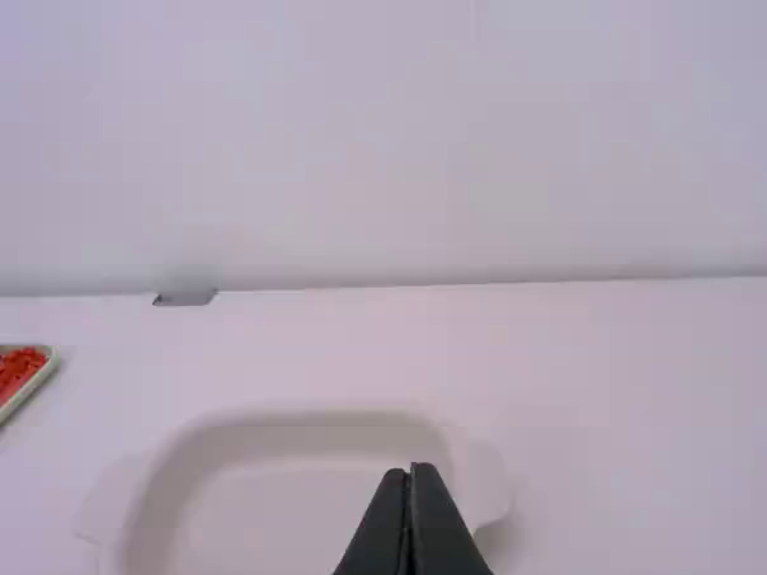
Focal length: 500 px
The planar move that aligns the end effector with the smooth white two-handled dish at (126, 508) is 15.6 cm left and 14.3 cm down.
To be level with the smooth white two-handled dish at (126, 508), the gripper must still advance 12.5 cm.
